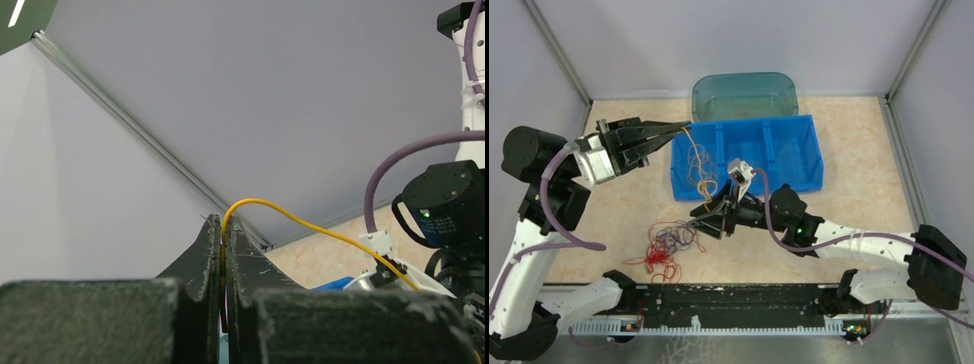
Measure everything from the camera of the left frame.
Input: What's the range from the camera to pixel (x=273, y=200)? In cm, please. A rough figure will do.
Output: 105
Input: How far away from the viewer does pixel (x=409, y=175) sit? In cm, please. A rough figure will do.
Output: 88
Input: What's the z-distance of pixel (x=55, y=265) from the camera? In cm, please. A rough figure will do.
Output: 67
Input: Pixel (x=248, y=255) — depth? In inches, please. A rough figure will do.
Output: 4
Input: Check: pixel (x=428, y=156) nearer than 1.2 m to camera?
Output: Yes.
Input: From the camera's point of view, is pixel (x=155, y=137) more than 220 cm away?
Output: No.
